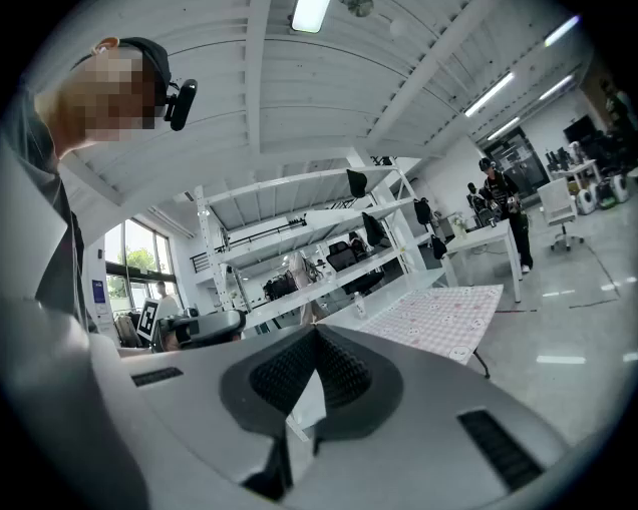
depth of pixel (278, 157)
5.6 feet
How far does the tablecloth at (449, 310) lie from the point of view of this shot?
2.1 feet
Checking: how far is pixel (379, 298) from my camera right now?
4.4 feet
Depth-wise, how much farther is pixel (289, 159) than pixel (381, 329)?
3.2 feet
